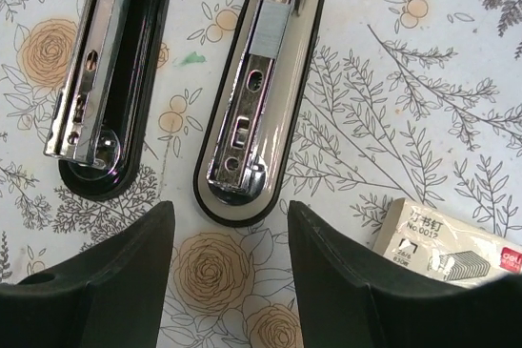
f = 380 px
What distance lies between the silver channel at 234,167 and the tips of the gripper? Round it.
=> Roughly 2 cm.
